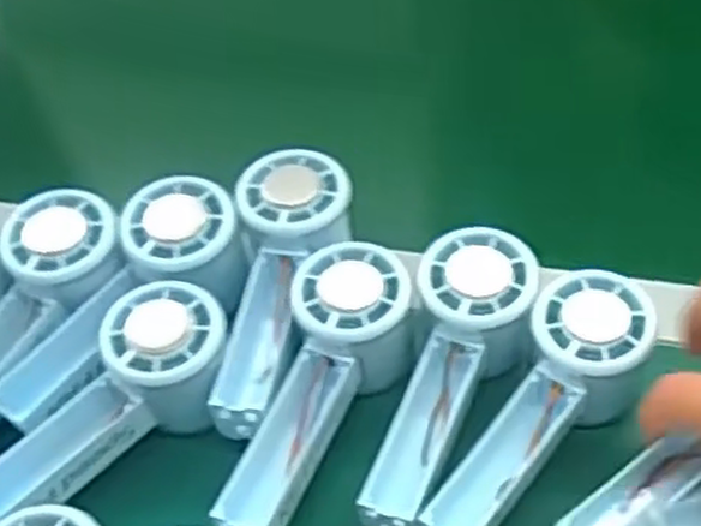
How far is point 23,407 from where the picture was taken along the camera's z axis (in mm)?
465

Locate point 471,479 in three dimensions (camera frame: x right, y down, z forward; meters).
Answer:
(0.056, 0.100, 0.418)

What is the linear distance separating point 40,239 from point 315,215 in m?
0.140

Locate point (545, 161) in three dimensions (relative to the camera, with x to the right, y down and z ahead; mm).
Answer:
(258, -130, 1236)

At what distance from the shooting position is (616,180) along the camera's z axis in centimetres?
116.9

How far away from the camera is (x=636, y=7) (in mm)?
1102

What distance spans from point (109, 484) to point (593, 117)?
34.31 inches

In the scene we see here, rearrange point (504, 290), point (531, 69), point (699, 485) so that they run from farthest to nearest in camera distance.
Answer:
point (531, 69), point (504, 290), point (699, 485)

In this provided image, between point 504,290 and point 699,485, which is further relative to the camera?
point 504,290

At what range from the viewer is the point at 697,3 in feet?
3.602

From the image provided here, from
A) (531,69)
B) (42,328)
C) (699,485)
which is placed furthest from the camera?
(531,69)

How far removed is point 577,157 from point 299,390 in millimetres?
839

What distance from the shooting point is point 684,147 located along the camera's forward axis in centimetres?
114.5

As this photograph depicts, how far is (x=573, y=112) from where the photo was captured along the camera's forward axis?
1190mm

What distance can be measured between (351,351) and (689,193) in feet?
2.740

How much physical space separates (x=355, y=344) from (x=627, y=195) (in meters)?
0.803

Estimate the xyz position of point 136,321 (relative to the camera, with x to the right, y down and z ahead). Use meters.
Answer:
(-0.100, 0.029, 0.458)

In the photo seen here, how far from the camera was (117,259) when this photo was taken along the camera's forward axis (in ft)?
1.632

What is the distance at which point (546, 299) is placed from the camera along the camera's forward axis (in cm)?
43.7

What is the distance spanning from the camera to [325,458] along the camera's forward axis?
443 mm

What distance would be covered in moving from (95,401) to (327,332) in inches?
4.58

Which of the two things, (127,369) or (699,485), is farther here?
(127,369)

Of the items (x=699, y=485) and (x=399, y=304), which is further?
(x=399, y=304)
